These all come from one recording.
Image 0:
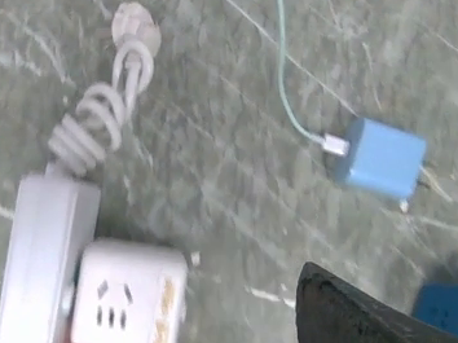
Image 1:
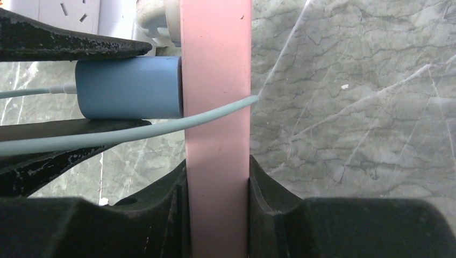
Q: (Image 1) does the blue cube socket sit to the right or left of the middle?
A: left
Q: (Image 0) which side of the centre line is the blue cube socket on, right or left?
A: right
